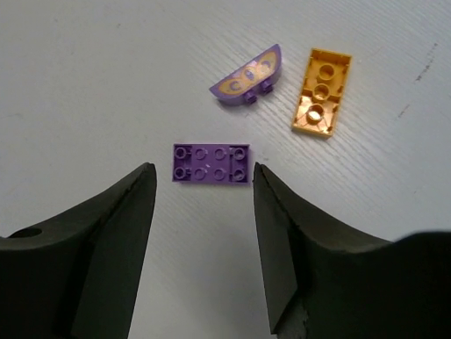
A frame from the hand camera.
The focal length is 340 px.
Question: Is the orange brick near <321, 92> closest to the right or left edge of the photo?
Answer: right

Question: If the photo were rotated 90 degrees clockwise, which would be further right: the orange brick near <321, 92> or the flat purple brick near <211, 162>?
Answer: the orange brick

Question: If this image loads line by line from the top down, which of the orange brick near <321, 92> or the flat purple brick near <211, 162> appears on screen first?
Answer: the orange brick

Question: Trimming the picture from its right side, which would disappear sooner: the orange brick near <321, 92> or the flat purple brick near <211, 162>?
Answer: the orange brick

